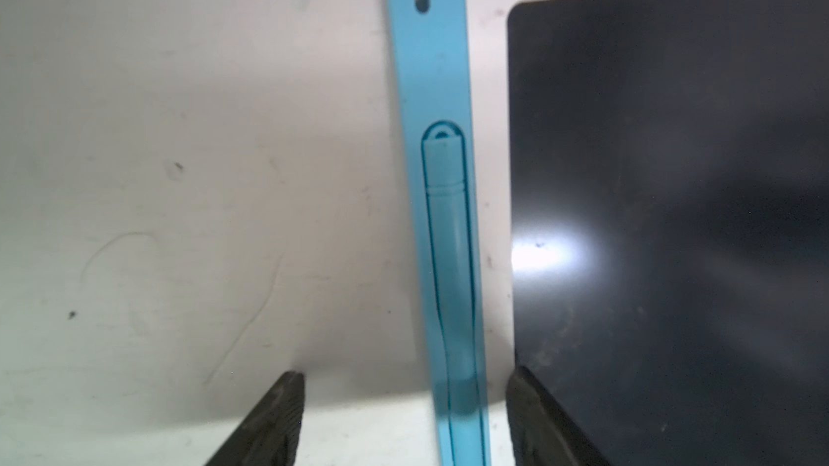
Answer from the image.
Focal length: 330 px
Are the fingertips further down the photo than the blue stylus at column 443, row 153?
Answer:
yes
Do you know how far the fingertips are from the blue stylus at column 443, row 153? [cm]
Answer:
6.4 cm
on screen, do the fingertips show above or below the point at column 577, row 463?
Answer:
above
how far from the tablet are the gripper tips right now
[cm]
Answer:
9.3 cm
